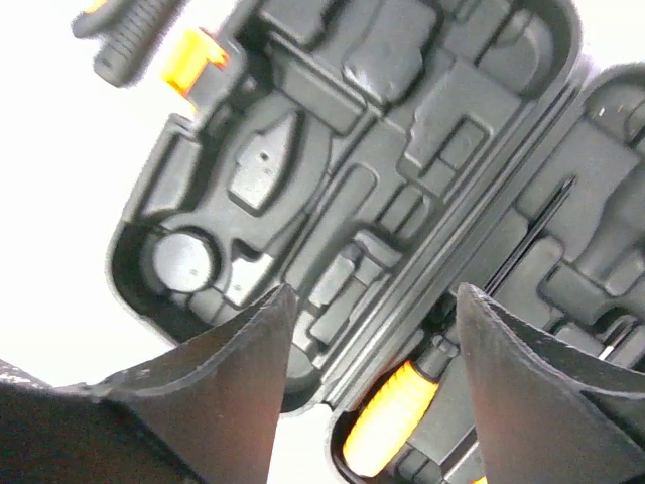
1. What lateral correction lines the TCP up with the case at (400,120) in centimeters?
1.2 cm to the right to line up with the case.
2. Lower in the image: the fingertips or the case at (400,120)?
The fingertips are lower in the image.
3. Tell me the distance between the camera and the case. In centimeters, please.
About 22.3 cm from the camera.
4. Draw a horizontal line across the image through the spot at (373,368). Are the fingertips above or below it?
In the image, the fingertips are above the spot at (373,368).
